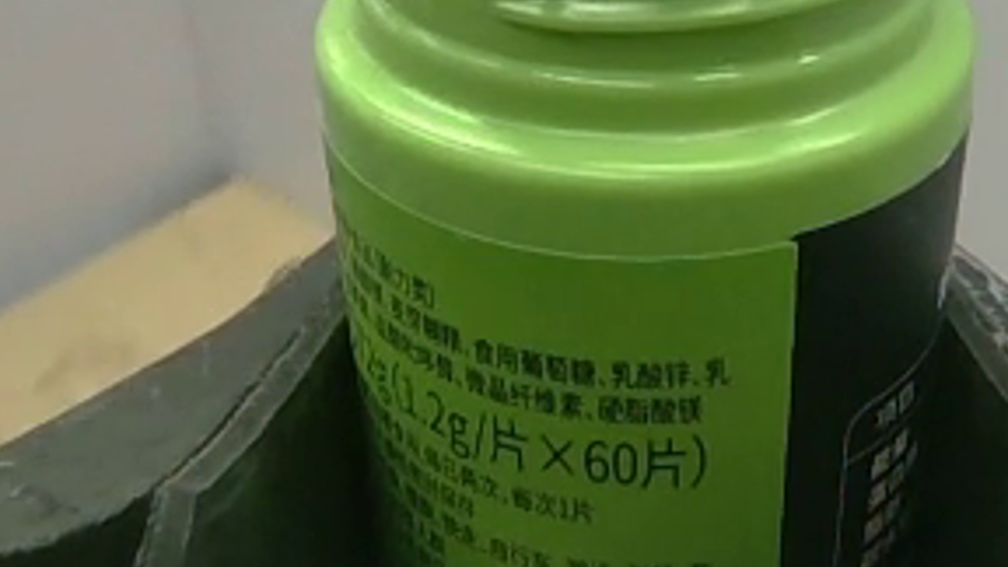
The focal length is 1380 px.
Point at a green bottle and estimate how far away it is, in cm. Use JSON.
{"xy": [649, 33], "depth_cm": 8.1}
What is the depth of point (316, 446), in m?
0.100
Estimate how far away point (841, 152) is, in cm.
8.5
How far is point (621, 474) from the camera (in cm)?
9.2
